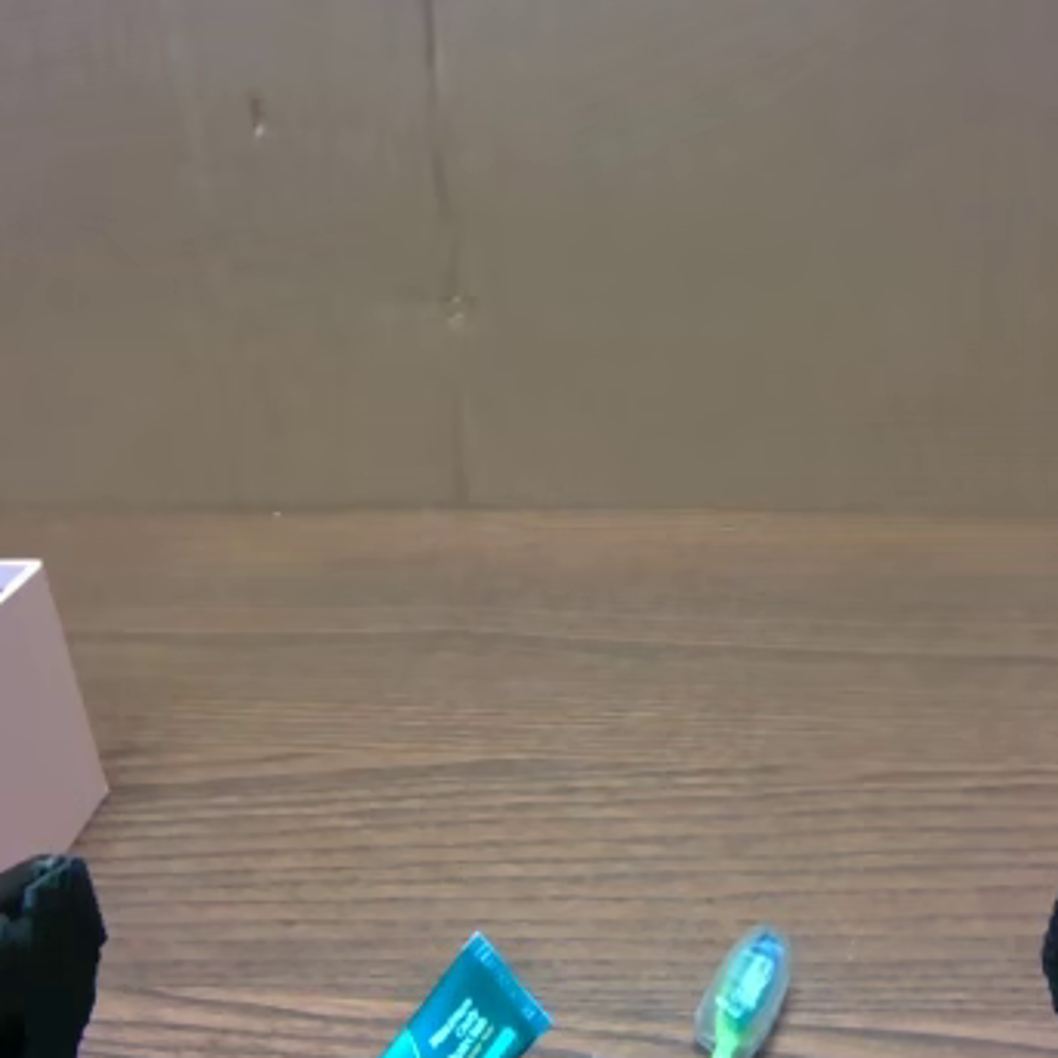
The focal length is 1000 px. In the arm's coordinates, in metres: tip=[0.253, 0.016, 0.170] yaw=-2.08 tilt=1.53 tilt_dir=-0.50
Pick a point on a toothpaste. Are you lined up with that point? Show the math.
Toothpaste: pixel (461, 1028)
Spot straight below the gripper: below the image
Gap right in the image ~ -0.032 m
Gap up in the image ~ 0.119 m
Image right, in the arm's axes = (cos(yaw), sin(yaw)) = (cos(-2.08), sin(-2.08)) = (-0.487, -0.873)
Image up, in the arm's axes = (-sin(yaw), cos(yaw)) = (0.873, -0.487)
Move = gap right * image right + gap up * image up = -0.032 * (-0.487, -0.873) + 0.119 * (0.873, -0.487) = (0.119, -0.030) m
New position = tip + move = (0.253, 0.016) + (0.119, -0.030) = (0.372, -0.014) m
Distance to move = sqrt(0.119**2 + (-0.030)**2) = 0.123 m
Lined up (within 0.02 m)? 0.123 >= 0.02, so no
